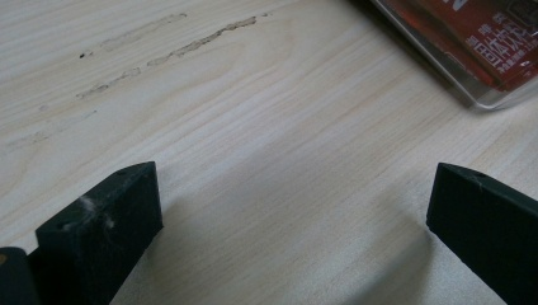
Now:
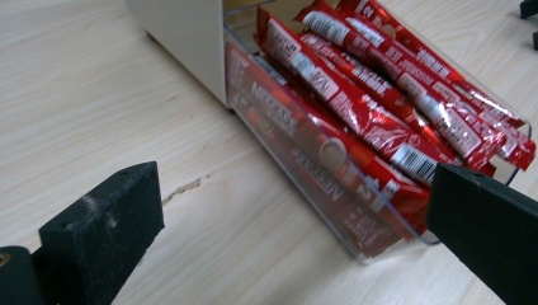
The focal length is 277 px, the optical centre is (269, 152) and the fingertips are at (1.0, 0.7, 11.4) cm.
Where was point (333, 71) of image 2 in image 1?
out of view
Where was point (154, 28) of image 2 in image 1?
out of view
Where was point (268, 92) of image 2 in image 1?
out of view
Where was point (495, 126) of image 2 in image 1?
out of view
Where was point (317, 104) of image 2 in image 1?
out of view
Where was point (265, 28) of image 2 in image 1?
out of view
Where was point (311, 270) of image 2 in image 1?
[407, 117]
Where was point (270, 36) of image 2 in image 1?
out of view
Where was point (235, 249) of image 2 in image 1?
[304, 89]
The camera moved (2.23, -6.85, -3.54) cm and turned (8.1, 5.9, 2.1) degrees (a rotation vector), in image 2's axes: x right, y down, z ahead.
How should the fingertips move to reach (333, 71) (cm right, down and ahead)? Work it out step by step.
Same point in image 1: out of view, so can't triangulate
Estimated depth ≈ 15.0 cm
Right of the camera = (x - centre x) · depth / focal length = (333 - 269) · 15.0 / 277 = 3.5 cm
Down from the camera = (y - centre y) · depth / focal length = (71 - 152) · 15.0 / 277 = -4.4 cm
From the fingertips = (right, down, depth) - fingertips = (3.5, -4.4, 15.0) - (1.0, 0.7, 11.4) = (2.5, -5.1, 3.6) cm
Between the fingers? no
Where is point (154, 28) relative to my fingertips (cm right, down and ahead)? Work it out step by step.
Same point in image 1: out of view, so can't triangulate
Estimated depth ≈ 23.3 cm
Right of the camera ≈ -9.8 cm
Down from the camera ≈ -10.6 cm
From the fingertips = (right, down, depth) - fingertips = (-9.8, -10.6, 23.3) - (1.0, 0.7, 11.4) = (-10.8, -11.3, 11.9) cm
Between the fingers? no
